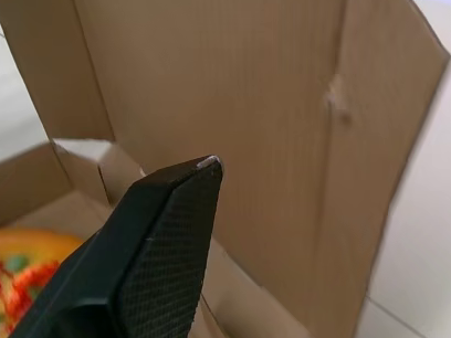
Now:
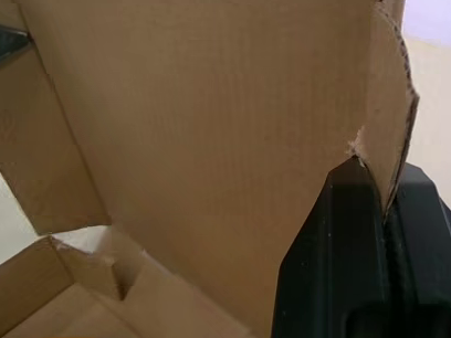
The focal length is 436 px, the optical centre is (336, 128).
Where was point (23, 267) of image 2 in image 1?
[27, 169]
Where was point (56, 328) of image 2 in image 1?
[52, 226]
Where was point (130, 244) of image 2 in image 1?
[125, 162]
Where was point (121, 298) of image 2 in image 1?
[110, 206]
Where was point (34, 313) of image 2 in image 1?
[37, 213]
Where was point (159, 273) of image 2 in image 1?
hidden
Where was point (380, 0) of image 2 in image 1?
on the gripper
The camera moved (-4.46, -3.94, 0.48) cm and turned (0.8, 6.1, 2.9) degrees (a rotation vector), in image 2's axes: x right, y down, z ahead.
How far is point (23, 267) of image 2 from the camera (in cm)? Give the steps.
Same point in image 1: (27, 169)
Lens distortion: small
Without the rotation = (27, 169) rotated by (-0.8, -6.1, -2.9) degrees = (-46, 197)
Disparity in y = 197 - 267 = -70 px
Pixels from centre = 197 - 128 = 69 px
Depth = (focal length * move down - pixels from centre * move ahead) / disparity = (436 * (-3.94) - 69 * 0.48) / (-70) = (-1717.84 - 33.12) / (-70) = -1750.96 / (-70) = 25.0 cm
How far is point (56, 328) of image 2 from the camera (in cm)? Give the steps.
Same point in image 1: (52, 226)
Lens distortion: small
Without the rotation = (52, 226) rotated by (-0.8, -6.1, -2.9) degrees = (-14, 257)
Disparity in y = 257 - 328 = -71 px
Pixels from centre = 257 - 128 = 129 px
Depth = (focal length * move down - pixels from centre * move ahead) / disparity = (436 * (-3.94) - 129 * 0.48) / (-71) = (-1717.84 - 61.92) / (-71) = -1779.76 / (-71) = 25.1 cm
